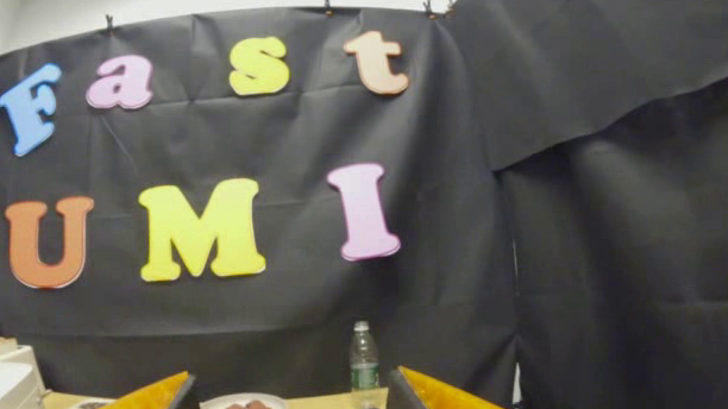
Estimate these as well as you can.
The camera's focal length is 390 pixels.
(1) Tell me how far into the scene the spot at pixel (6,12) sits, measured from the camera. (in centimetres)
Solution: 117.0cm
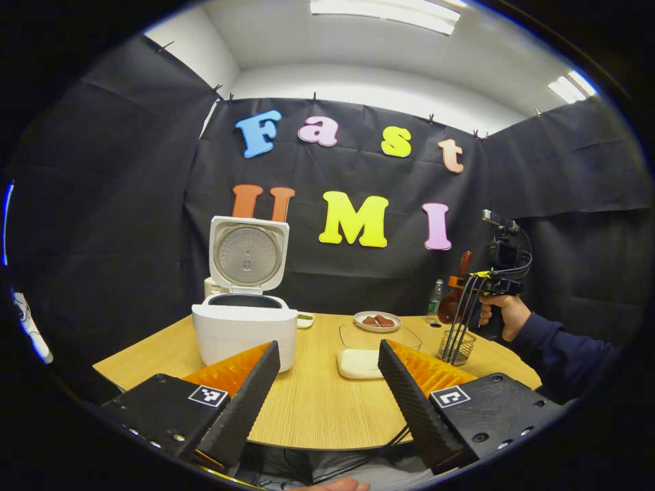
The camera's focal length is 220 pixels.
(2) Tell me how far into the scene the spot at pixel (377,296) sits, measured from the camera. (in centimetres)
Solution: 104.3cm
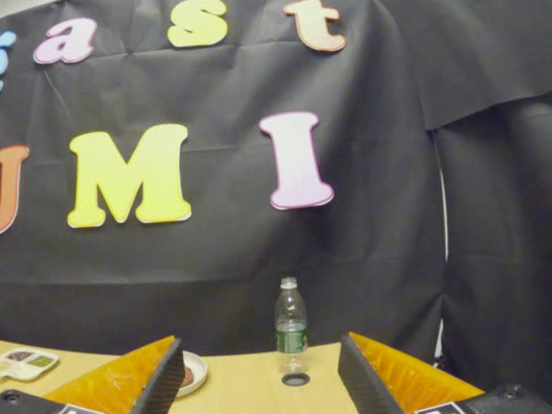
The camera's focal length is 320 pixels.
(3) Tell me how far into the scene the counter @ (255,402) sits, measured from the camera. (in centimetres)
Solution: 43.7cm
